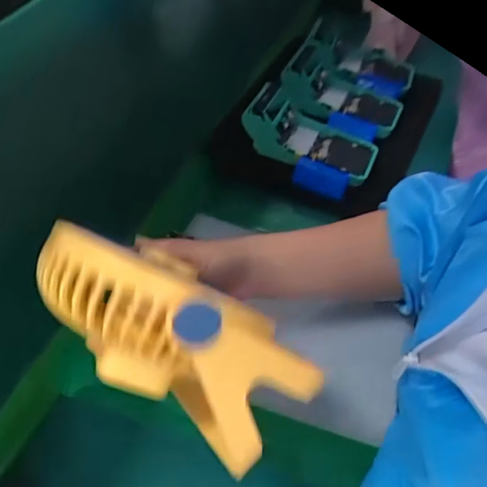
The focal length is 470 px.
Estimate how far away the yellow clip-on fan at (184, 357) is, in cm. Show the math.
Edges: (57, 220), (306, 400)
Physical size: about 16.6 cm
Apparent size = sqrt((306 - 57)^2 + (400 - 220)^2) = 307 px
Depth = focal length * physical size / apparent size = 470 * 16.6 / 307 = 25.4 cm
